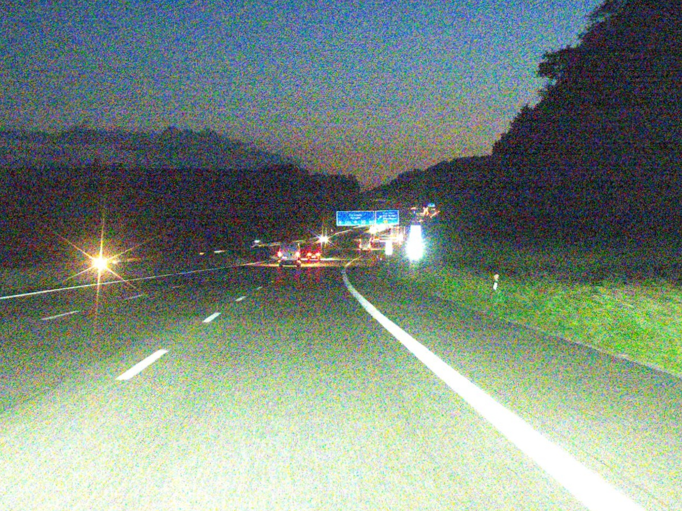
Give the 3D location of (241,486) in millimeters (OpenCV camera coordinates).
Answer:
(-647, 1500, 12121)

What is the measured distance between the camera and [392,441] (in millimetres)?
15157

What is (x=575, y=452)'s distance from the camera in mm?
14456

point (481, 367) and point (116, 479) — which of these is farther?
point (481, 367)

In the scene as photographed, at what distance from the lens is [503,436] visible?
1546cm

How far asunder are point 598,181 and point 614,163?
123 centimetres

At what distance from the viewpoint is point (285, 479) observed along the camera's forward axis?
12.5 metres

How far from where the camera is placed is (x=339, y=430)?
15883 millimetres

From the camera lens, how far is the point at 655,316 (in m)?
28.3

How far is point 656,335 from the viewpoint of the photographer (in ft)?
91.6

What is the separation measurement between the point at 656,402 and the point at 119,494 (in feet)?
29.7

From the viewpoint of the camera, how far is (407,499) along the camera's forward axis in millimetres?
11588

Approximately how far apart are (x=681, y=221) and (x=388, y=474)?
145ft

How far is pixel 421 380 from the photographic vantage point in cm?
2194

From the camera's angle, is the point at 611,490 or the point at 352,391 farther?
the point at 352,391

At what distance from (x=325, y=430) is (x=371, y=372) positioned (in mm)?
7728

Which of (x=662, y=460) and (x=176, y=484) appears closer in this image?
(x=176, y=484)

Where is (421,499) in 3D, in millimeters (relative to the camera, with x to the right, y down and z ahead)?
(503, 1511, 11599)

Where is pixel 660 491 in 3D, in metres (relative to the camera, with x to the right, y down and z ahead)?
(2.08, 1.52, 12.13)

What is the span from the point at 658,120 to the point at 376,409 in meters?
53.8

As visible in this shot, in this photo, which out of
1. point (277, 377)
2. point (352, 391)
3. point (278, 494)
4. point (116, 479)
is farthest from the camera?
point (277, 377)

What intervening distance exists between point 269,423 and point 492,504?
532 cm

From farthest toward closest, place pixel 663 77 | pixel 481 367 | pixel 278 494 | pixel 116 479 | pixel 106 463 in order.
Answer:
pixel 663 77
pixel 481 367
pixel 106 463
pixel 116 479
pixel 278 494
